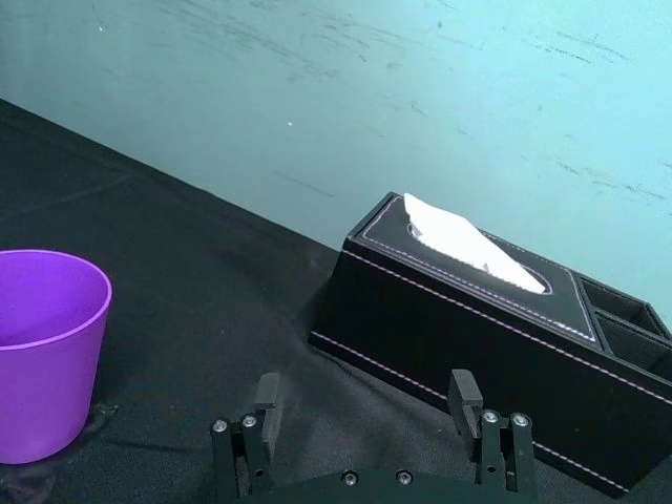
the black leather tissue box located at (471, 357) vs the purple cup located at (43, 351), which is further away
the black leather tissue box

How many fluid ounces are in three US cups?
There are 24 US fluid ounces in three US cups.

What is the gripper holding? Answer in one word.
Nothing

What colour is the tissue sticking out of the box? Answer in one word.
White

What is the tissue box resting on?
The tissue box is resting on a surface covered with black cloth.

